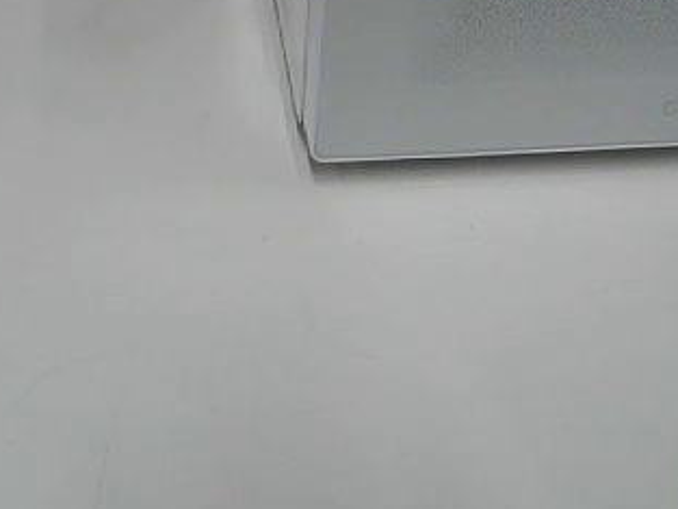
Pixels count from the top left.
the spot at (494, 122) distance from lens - 21.3 inches
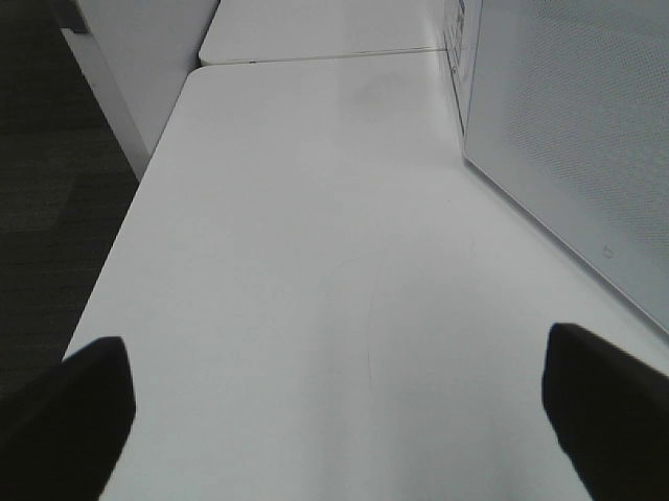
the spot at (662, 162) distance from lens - 12.7 inches
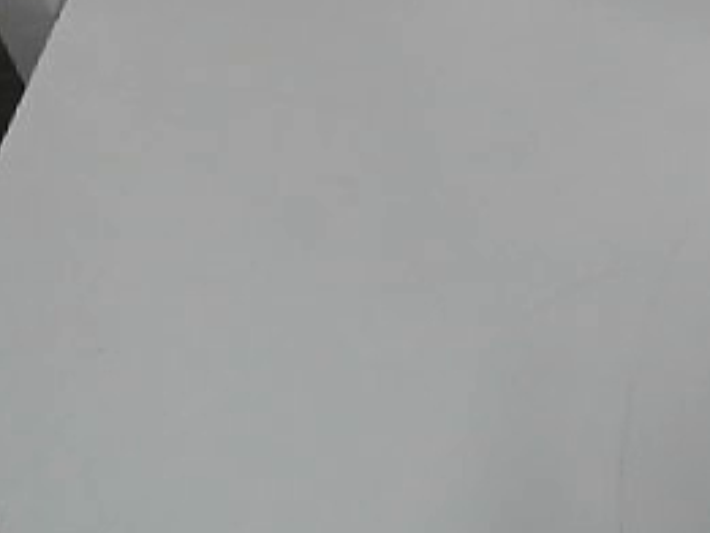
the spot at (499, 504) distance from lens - 16.2 inches
